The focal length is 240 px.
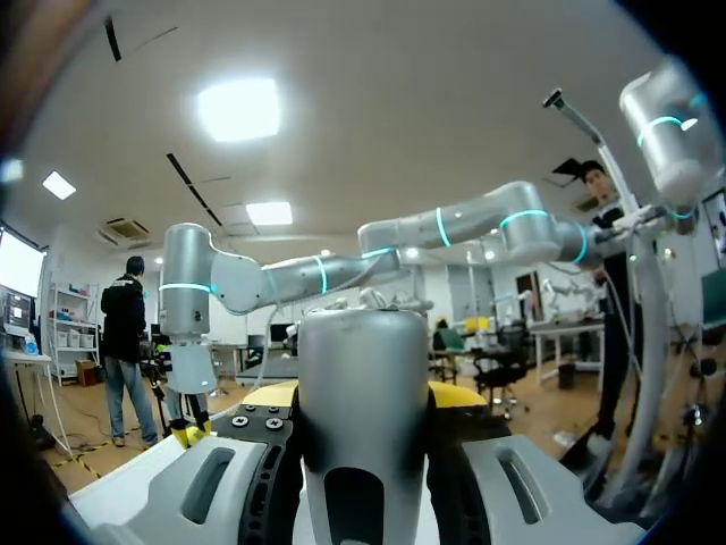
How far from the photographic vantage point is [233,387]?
11.357ft

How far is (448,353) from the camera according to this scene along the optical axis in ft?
6.98

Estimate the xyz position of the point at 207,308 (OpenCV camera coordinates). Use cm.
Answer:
(-26.9, 4.6, 33.4)

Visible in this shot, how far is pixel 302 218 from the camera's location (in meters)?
3.35

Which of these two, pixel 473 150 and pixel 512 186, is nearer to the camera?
pixel 512 186

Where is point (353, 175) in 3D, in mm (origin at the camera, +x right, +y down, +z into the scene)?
(-171, -1168, 2488)

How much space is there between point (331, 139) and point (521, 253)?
201.0cm

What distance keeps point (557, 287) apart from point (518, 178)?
65.89 inches

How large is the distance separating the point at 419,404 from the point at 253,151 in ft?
8.00

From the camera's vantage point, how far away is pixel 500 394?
7.341 feet

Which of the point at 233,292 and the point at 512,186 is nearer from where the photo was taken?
the point at 233,292

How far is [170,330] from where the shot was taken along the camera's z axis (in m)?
0.28

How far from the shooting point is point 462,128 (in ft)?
5.83

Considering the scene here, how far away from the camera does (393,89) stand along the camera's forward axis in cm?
138.2

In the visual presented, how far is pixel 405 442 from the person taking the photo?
2.76 inches

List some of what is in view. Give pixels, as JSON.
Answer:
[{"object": "probe", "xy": [363, 374]}]

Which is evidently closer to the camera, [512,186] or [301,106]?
[512,186]

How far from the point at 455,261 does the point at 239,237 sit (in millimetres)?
4218
